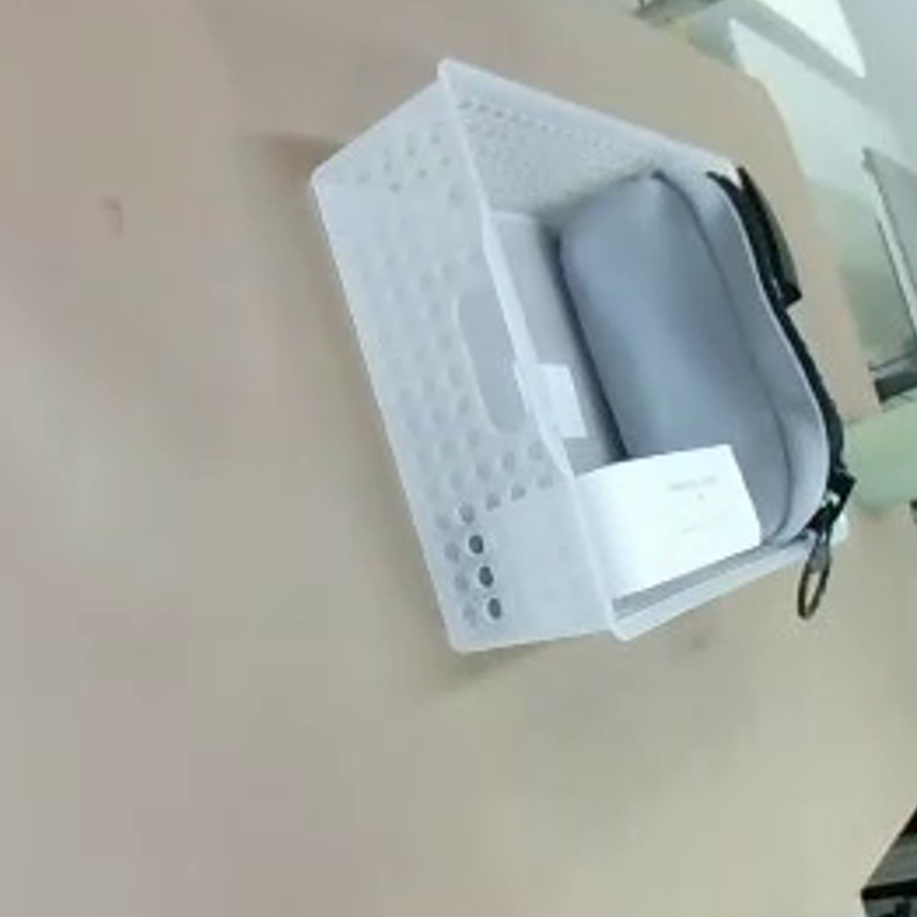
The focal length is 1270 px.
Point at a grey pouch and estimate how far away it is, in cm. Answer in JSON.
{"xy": [673, 257], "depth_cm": 57.9}
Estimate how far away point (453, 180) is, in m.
0.42
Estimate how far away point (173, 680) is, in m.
0.36
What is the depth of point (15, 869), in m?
0.30
